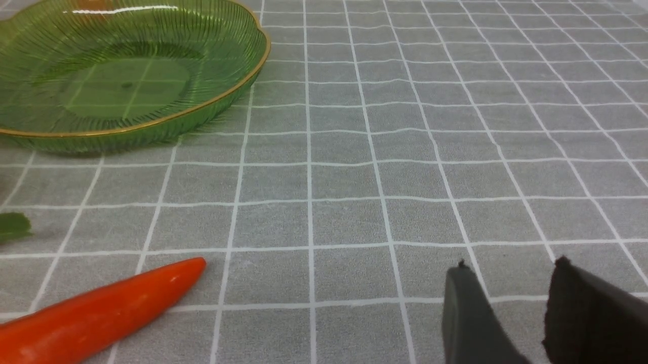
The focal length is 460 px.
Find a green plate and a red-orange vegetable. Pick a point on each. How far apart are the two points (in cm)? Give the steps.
Green plate: at (124, 70), depth ~ 41.1 cm
Red-orange vegetable: at (59, 335), depth ~ 19.8 cm
Gap in the image plane ~ 18.3 cm
Depth gap = 41.1 - 19.8 = 21.3 cm
Distance = sqrt(gap in the image plane**2 + depth gap**2) = sqrt(18.3**2 + 21.3**2) = 28.1 cm
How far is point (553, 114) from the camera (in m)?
0.382
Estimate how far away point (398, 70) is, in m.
0.428
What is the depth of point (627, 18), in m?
0.526
